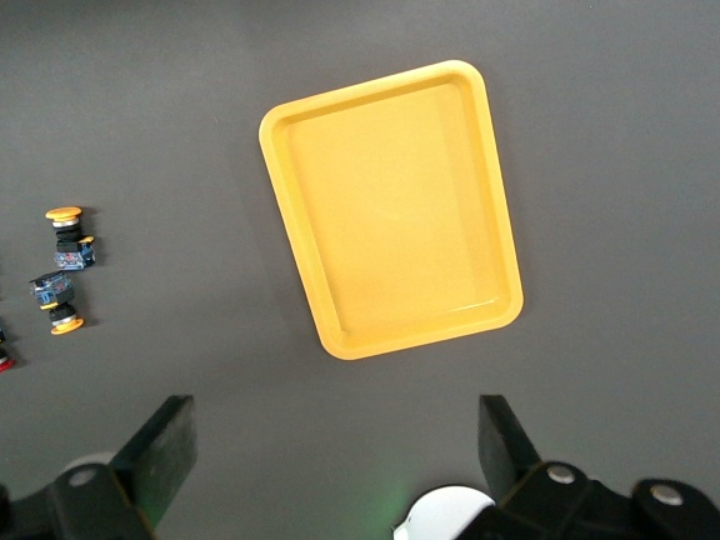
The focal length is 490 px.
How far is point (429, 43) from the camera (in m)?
0.56
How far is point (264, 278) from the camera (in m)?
0.65
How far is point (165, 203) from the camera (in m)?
0.62
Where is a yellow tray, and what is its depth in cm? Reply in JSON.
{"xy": [385, 170], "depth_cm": 60.1}
